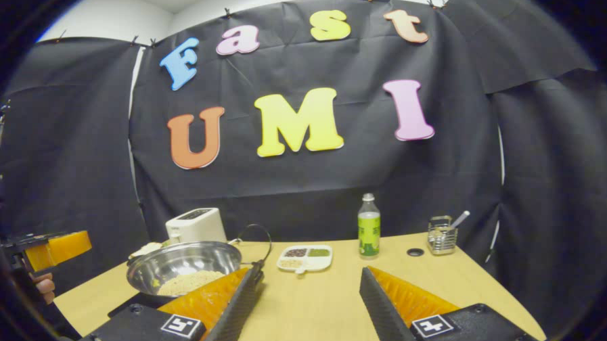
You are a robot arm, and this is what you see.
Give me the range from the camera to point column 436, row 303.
~7.5 cm
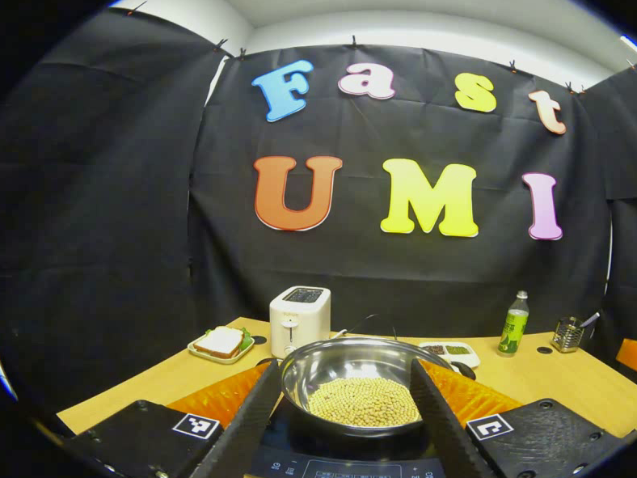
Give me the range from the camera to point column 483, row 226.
~73.9 cm
